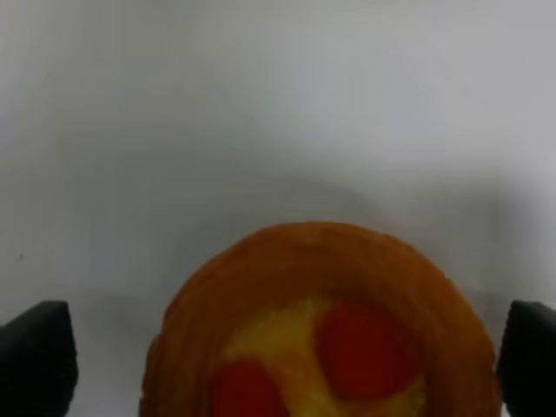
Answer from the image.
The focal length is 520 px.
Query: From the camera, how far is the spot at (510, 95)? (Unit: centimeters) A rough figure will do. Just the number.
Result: 12
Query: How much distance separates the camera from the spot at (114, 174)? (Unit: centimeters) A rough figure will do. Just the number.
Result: 13
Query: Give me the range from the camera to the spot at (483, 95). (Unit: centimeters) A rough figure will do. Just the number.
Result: 12
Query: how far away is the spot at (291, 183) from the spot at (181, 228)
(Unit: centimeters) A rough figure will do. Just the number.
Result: 3
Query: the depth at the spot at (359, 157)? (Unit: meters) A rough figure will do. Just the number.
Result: 0.12
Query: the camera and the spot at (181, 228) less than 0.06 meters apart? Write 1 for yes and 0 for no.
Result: 0
